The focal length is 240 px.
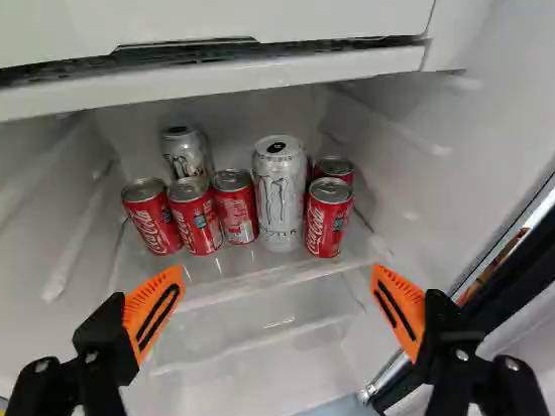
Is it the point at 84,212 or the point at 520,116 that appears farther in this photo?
the point at 84,212

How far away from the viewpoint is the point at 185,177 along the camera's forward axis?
32.8cm

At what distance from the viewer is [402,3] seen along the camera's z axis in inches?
6.35

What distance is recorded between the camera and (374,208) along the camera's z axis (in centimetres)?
36.3

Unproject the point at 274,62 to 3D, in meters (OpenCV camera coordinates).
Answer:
(-0.002, -0.098, 0.167)

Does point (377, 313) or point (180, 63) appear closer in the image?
point (180, 63)

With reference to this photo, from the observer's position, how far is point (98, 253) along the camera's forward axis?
31.1 centimetres

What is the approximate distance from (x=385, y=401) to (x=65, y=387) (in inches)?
21.69

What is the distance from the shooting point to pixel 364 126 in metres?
0.353

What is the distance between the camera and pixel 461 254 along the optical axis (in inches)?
9.50

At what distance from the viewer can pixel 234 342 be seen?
0.411m

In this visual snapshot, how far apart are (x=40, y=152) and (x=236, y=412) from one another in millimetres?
569

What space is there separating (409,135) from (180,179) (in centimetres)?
28.9

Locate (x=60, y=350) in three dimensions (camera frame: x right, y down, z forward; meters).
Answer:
(-0.207, 0.135, 0.215)

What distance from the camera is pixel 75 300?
249 mm

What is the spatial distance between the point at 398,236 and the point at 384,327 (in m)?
0.184

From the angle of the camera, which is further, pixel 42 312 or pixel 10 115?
pixel 42 312

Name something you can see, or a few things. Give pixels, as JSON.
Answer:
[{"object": "clear shelf", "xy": [236, 287]}]
